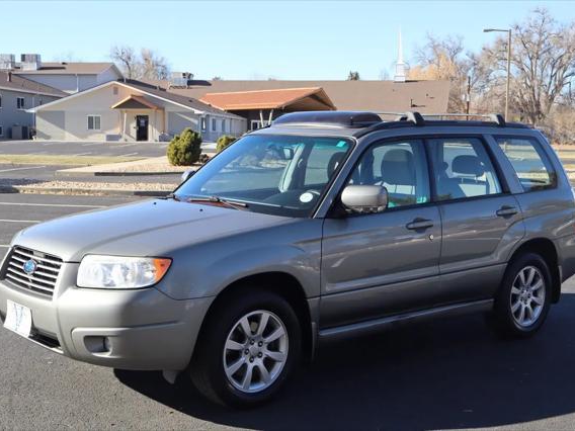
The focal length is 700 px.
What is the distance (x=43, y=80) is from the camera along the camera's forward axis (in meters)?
78.5

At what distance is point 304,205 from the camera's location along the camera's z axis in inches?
186

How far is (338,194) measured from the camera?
4.75 meters

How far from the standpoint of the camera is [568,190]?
21.2 ft

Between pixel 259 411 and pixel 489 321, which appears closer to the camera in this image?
pixel 259 411

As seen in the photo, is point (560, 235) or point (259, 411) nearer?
point (259, 411)

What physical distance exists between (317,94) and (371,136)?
53136mm

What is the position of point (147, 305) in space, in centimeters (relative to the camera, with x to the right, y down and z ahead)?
(-78, 50, 389)

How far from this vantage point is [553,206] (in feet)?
20.4

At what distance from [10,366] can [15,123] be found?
210 feet

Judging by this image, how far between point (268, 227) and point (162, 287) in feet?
2.69

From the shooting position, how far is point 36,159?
33.1 m

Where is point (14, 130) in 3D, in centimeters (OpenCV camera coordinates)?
(-2461, -772, 6287)

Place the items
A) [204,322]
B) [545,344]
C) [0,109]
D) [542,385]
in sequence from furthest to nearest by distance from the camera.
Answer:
[0,109] → [545,344] → [542,385] → [204,322]

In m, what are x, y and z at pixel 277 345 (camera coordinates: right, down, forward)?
(-0.06, 0.84, 4.48)

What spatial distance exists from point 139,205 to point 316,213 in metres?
1.42

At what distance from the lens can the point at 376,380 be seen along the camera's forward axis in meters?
4.95

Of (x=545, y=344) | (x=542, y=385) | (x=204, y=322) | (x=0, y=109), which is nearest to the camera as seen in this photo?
(x=204, y=322)

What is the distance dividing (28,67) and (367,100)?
40.2 m

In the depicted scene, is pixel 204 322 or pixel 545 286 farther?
pixel 545 286

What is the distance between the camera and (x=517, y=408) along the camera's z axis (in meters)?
4.51

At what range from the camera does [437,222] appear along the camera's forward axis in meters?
5.22

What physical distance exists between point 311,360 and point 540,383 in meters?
1.67
